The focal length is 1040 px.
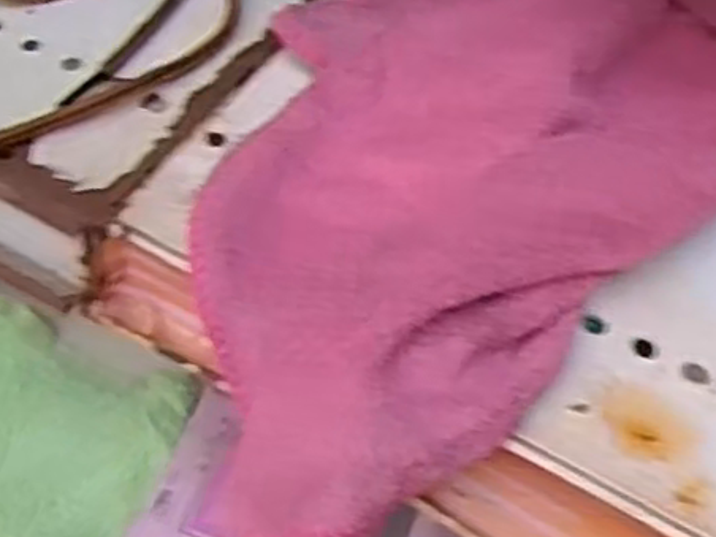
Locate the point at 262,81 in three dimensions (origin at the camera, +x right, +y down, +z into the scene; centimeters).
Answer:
(-2.9, -5.7, 31.1)

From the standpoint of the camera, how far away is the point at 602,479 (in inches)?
9.33

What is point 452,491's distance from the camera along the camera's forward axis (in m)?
0.257

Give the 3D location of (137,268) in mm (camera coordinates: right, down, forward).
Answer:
(-58, 0, 273)

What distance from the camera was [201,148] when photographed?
0.949 ft

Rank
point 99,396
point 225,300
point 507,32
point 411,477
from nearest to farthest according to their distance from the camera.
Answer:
point 411,477 → point 225,300 → point 507,32 → point 99,396

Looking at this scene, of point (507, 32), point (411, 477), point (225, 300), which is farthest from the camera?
point (507, 32)

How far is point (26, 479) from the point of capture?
0.539 m

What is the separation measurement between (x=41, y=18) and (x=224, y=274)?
0.409 ft

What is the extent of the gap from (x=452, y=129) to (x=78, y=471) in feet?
1.138

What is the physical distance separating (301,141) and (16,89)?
0.291ft

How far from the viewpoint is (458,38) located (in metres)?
0.293

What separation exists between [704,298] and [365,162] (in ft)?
0.300

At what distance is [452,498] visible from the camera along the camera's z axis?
25.6 cm

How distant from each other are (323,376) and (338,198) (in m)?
0.051

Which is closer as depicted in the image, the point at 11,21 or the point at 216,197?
the point at 216,197

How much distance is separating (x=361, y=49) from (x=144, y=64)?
2.67 inches

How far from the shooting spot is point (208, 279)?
256 millimetres

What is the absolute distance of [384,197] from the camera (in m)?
0.271

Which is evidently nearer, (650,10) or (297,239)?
(297,239)

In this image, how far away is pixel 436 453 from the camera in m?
0.229

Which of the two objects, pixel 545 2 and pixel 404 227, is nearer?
pixel 404 227

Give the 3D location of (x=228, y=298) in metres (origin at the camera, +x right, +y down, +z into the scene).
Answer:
(-0.032, 0.007, 0.255)
